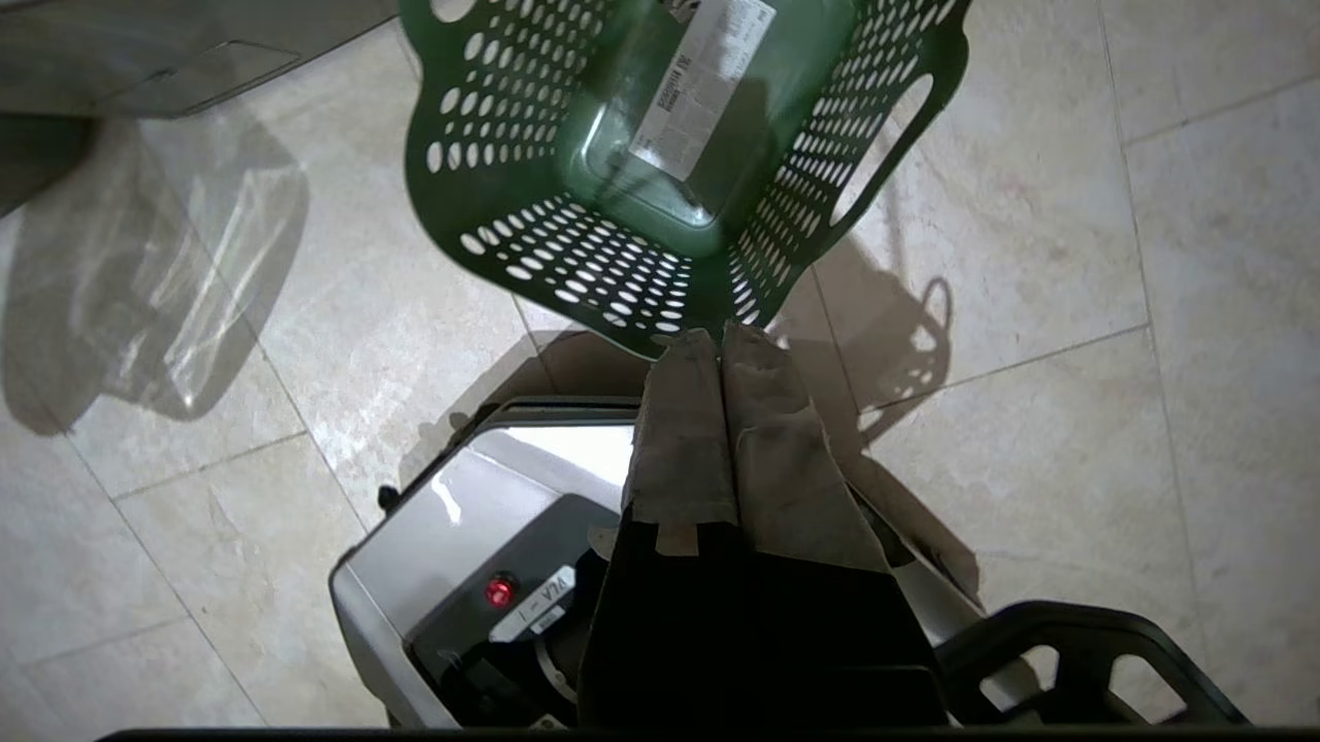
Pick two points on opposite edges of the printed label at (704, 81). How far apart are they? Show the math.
True size ≈ 7.4 cm
Opposite edges: (669, 63), (731, 96)
Size in pixels = √((731 - 669)² + (96 - 63)²) = 70 px
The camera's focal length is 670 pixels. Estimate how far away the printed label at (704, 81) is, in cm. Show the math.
Distance from the camera = focal length · true size / size in pixels = 670 · 7.4 / 70 = 70.8 cm
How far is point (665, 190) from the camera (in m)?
0.749
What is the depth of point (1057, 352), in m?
0.775
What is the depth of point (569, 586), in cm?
62.5
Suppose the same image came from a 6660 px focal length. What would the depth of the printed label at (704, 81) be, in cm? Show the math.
Distance from the camera = focal length · true size / size in pixels = 6660 · 7.4 / 70 = 704.1 cm
